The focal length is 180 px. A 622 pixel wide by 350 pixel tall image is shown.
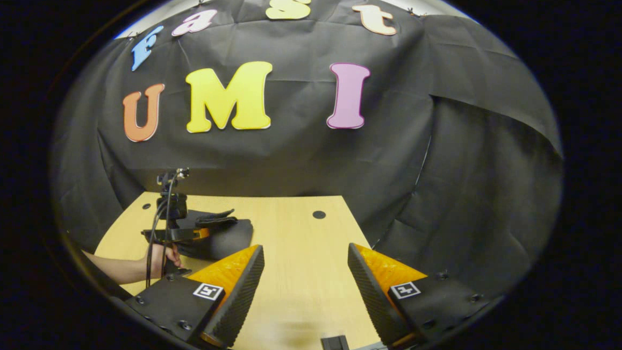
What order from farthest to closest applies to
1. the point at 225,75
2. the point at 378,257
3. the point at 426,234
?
the point at 426,234, the point at 225,75, the point at 378,257

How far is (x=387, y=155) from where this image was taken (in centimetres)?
74.2

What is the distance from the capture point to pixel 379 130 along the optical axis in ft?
2.255

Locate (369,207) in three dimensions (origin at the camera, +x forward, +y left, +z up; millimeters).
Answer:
(868, -311, -196)

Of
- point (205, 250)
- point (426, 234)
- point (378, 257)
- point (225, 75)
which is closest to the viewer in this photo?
point (378, 257)

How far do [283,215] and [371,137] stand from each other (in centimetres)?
53.6

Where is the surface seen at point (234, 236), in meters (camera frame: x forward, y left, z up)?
(0.545, 0.275, -0.250)

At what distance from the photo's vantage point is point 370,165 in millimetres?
763

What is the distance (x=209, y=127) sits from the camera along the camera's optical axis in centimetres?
60.8

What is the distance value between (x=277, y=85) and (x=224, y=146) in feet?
1.151

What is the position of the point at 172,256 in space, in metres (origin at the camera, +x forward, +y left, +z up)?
(0.229, 0.281, -0.187)

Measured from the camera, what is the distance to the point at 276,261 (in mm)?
478

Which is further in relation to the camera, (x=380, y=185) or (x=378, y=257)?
(x=380, y=185)

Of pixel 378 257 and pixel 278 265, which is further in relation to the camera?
pixel 278 265

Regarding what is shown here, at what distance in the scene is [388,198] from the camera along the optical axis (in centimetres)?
84.7

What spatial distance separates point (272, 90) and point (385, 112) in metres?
0.472

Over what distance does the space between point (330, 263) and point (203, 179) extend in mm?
673

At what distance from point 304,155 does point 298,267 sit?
48.3cm

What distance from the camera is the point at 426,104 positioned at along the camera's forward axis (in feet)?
2.042

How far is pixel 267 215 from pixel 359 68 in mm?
789

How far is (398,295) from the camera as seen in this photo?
0.205ft

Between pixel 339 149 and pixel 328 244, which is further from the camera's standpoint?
pixel 339 149

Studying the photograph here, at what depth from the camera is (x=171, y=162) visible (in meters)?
0.624
